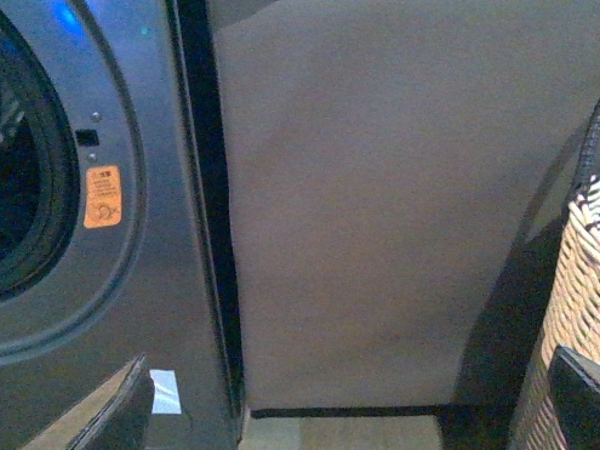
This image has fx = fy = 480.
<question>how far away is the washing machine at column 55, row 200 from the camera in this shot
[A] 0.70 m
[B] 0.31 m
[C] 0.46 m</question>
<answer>C</answer>
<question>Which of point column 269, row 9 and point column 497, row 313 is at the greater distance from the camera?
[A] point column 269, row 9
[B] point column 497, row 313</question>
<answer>B</answer>
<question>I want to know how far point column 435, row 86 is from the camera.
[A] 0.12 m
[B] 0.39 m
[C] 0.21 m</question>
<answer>B</answer>
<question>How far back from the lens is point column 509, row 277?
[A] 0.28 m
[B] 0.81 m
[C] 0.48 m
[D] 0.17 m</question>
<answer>C</answer>
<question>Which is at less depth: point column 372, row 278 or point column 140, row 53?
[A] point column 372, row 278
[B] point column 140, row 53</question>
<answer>B</answer>
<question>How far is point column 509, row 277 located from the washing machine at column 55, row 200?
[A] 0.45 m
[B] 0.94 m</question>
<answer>A</answer>
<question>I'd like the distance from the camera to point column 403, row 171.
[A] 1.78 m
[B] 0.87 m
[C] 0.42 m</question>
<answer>C</answer>
